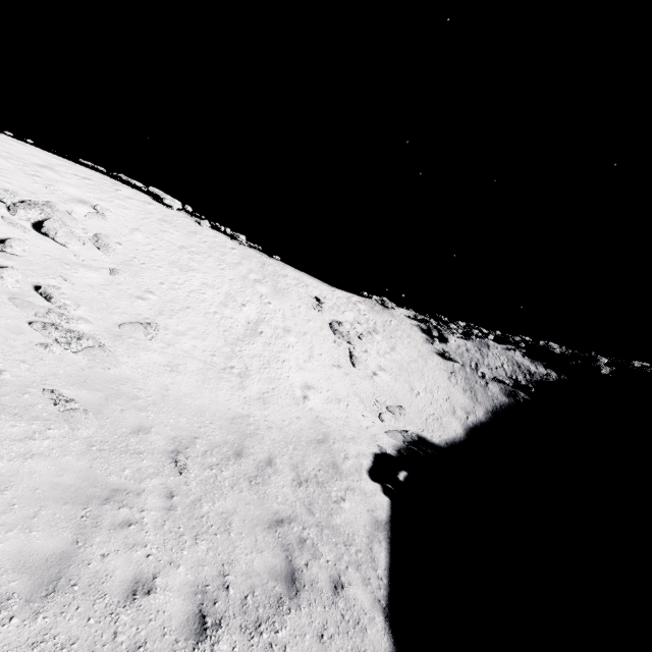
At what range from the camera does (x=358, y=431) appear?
54.9ft

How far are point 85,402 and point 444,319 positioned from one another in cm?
4083

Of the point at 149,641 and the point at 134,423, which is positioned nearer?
the point at 149,641

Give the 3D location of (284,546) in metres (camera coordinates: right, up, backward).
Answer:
(-0.96, -5.13, -7.59)

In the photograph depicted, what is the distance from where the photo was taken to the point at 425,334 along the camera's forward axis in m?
35.8

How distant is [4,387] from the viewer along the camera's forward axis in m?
7.20

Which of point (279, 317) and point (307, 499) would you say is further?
point (279, 317)

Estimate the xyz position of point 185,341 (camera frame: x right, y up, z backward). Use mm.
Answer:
(-6429, -725, -14961)

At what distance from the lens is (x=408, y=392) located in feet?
80.4

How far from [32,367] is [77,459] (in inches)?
126

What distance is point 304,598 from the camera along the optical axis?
641cm

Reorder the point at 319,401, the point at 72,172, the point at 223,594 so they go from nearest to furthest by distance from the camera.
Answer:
the point at 223,594
the point at 319,401
the point at 72,172

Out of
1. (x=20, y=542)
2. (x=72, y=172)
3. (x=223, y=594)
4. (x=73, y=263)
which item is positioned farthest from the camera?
(x=72, y=172)

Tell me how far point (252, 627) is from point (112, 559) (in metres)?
2.51

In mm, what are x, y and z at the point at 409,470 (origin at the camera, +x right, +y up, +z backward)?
(3928, -6819, -15422)

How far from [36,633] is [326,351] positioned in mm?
20606

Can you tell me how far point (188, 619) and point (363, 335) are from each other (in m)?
25.1

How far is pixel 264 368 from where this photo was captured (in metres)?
17.5

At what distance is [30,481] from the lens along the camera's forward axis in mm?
5695

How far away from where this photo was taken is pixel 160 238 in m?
21.5

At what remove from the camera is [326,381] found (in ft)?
66.9

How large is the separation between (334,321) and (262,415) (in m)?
16.8

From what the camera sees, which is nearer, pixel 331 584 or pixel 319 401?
pixel 331 584
